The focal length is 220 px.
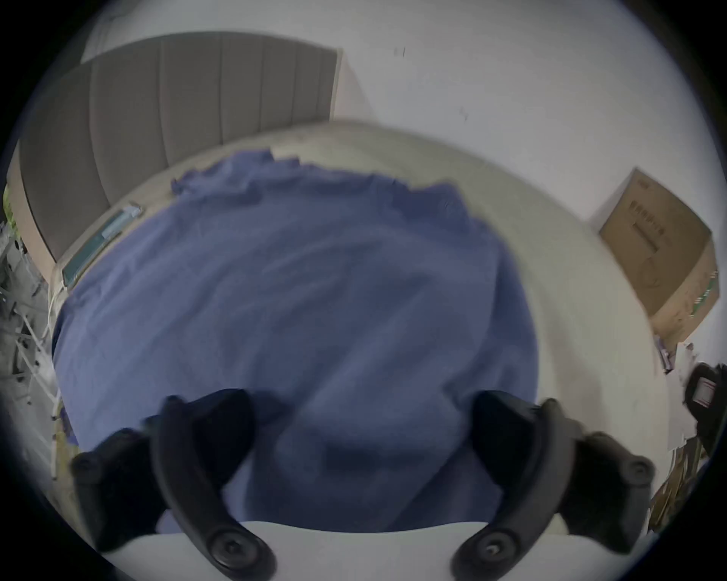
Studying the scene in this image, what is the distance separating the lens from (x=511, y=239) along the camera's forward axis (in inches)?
9.30

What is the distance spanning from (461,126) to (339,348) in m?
1.017

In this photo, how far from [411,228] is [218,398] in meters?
0.207

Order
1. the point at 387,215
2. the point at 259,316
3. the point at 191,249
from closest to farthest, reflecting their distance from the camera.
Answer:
the point at 259,316 → the point at 191,249 → the point at 387,215

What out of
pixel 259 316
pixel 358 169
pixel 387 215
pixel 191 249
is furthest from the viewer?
pixel 358 169

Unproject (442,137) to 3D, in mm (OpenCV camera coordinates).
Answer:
(341, -671, 741)

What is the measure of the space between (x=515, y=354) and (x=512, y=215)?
27.9 cm

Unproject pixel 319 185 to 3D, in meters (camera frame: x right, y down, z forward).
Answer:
(-0.050, -0.120, 0.221)

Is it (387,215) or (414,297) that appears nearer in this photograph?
(414,297)

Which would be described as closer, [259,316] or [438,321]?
[259,316]

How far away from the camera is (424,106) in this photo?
66.8cm

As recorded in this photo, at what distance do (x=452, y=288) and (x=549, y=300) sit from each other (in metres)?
0.126

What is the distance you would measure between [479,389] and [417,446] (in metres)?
0.059

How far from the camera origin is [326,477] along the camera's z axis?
3.17 inches

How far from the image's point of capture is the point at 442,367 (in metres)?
0.127

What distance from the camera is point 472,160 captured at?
544mm

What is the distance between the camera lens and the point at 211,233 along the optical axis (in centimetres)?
15.7

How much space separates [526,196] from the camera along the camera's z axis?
43.2 centimetres

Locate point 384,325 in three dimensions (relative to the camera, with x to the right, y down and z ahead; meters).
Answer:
(0.013, 0.022, 0.137)

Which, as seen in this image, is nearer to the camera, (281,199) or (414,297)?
(414,297)

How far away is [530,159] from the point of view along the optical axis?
2.095 feet

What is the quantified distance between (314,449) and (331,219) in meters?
0.171

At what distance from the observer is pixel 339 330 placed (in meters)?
0.117
